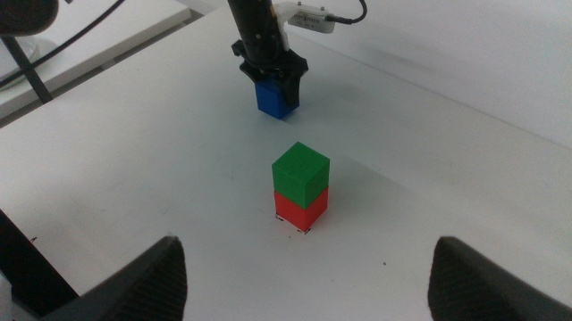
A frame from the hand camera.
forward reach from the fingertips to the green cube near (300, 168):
33.2 centimeters
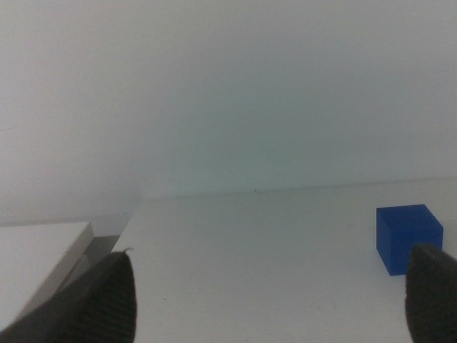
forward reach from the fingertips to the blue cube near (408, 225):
28.5 centimeters
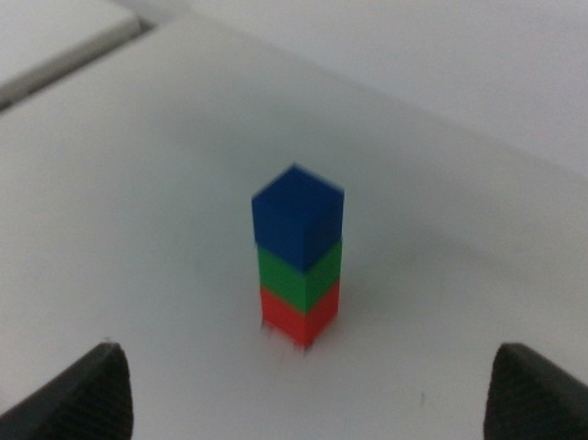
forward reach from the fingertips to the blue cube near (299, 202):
30.5 centimeters
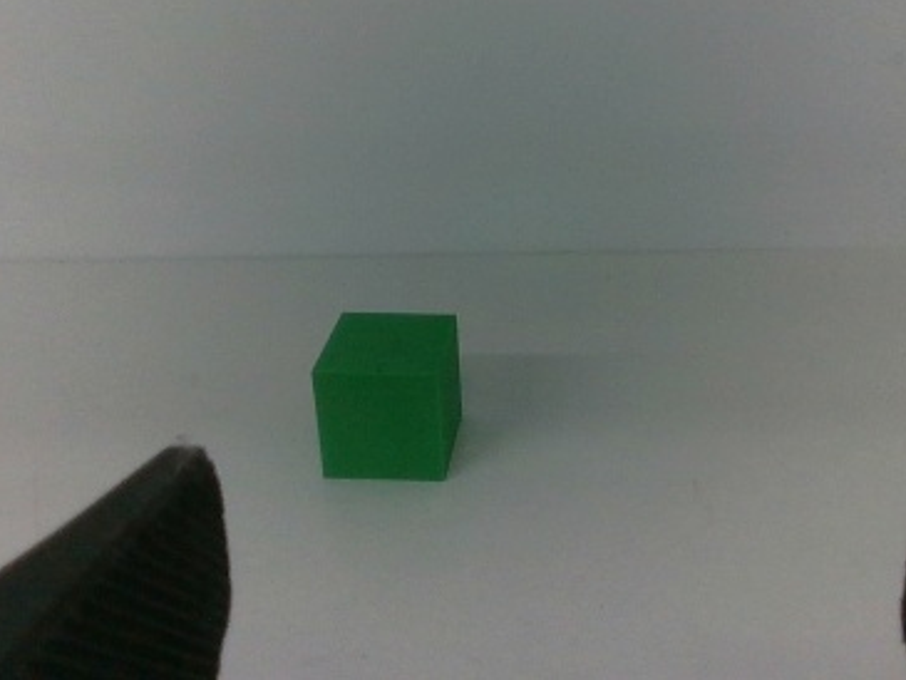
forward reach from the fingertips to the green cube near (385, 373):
28.9 centimeters
